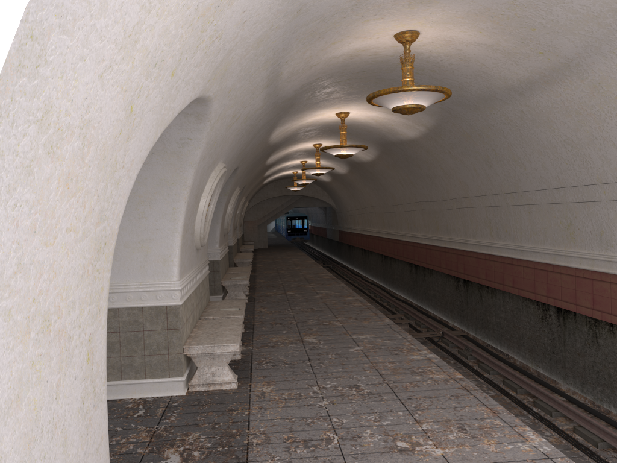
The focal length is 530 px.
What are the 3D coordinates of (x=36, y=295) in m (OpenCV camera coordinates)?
(-1.02, 0.24, 1.99)

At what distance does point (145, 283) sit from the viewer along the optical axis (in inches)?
224

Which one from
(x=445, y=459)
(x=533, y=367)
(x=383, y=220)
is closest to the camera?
(x=445, y=459)

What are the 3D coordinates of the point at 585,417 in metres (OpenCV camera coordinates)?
(3.54, 2.38, 6.84)

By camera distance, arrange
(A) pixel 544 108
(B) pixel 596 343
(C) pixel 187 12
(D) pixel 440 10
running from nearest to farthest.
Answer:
(C) pixel 187 12
(D) pixel 440 10
(A) pixel 544 108
(B) pixel 596 343

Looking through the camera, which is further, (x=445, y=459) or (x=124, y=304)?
(x=124, y=304)

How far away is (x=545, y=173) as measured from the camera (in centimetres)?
824

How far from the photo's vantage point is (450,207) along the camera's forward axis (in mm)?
12809

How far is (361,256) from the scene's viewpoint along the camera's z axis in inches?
995

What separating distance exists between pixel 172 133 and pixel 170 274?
5.14 ft

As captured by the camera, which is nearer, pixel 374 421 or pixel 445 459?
pixel 445 459

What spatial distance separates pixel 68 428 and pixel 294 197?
29796 mm

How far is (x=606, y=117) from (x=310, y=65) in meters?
3.57

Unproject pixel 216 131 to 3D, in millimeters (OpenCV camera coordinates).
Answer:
(-941, -1021, 5438)

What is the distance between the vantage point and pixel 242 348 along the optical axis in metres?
7.73

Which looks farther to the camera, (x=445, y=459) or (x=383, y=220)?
(x=383, y=220)

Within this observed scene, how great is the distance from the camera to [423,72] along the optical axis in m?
7.90

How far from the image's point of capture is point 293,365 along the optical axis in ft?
22.1

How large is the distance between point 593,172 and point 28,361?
23.6 ft

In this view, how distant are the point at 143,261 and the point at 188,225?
700 mm

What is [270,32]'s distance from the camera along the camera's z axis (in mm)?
4347

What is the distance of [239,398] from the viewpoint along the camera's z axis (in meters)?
5.59

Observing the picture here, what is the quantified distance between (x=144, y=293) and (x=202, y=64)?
3.04 m
